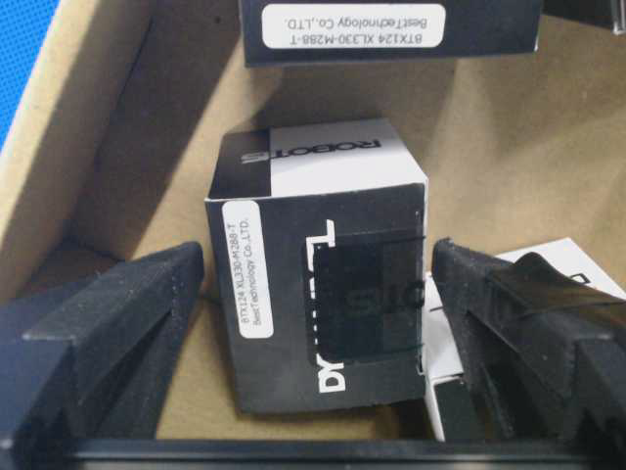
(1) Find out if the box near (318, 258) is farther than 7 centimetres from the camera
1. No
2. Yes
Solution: 2. Yes
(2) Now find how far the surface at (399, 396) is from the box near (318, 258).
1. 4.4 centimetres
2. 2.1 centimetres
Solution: 1. 4.4 centimetres
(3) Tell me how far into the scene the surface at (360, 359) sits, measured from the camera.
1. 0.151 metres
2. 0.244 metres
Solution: 1. 0.151 metres
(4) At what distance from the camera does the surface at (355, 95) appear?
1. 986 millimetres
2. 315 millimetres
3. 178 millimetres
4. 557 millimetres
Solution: 3. 178 millimetres
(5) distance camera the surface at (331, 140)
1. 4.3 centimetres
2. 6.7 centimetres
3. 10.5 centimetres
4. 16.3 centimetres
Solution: 4. 16.3 centimetres
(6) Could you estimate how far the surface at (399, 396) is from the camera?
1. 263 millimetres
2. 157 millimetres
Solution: 2. 157 millimetres
